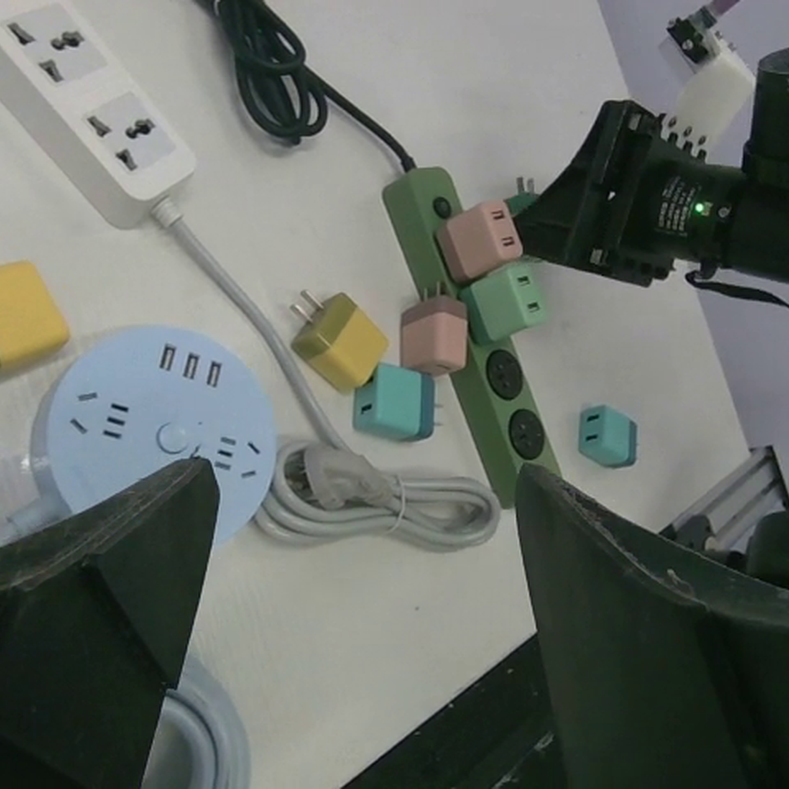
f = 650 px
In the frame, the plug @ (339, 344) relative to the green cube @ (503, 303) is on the left.
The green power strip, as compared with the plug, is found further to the right in the image.
